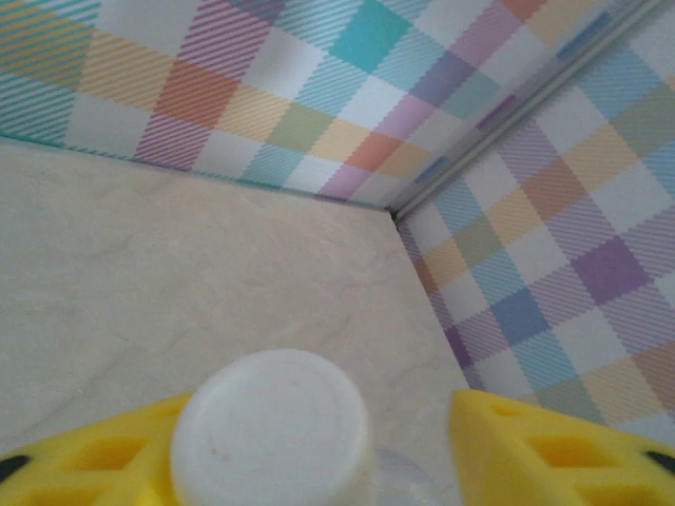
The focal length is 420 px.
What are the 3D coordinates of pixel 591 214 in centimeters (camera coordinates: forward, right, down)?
(71.1, 44.9, -6.9)

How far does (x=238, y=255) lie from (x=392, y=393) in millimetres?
320

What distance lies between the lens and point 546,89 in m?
0.748

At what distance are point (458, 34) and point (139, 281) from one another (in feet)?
1.833

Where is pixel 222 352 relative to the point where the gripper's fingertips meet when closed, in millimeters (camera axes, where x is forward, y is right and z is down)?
(416, -135, 86)

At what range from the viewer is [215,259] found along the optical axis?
0.579m

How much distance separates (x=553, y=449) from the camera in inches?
2.77

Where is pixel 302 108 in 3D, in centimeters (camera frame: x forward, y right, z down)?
(63.0, -4.5, -22.3)

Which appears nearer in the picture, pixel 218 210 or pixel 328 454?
pixel 328 454

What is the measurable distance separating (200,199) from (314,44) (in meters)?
0.273

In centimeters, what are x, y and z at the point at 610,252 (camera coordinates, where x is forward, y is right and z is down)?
(68.6, 46.6, -0.3)

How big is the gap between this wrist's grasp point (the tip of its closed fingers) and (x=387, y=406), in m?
0.574

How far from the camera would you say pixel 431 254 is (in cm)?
94.8

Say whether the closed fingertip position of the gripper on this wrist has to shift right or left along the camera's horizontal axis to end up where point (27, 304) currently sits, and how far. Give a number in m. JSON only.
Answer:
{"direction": "left", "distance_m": 0.303}

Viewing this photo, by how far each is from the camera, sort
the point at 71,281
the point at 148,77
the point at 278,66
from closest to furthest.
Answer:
1. the point at 71,281
2. the point at 148,77
3. the point at 278,66

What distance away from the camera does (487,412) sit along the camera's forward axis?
0.076 meters

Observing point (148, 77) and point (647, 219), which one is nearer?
point (148, 77)

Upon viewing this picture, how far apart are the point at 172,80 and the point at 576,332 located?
2.456ft

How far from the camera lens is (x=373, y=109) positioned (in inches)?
26.90

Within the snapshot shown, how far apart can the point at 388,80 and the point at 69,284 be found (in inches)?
20.38

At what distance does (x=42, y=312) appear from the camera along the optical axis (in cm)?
41.2

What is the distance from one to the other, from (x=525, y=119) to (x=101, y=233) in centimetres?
75.3

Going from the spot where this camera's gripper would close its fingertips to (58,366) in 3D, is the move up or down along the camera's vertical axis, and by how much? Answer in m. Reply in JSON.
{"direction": "down", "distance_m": 0.073}

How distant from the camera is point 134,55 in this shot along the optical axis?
1.558ft

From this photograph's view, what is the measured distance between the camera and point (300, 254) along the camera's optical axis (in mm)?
690

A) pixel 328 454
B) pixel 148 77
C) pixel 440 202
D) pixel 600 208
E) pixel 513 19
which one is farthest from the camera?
pixel 440 202

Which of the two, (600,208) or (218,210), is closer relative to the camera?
(218,210)
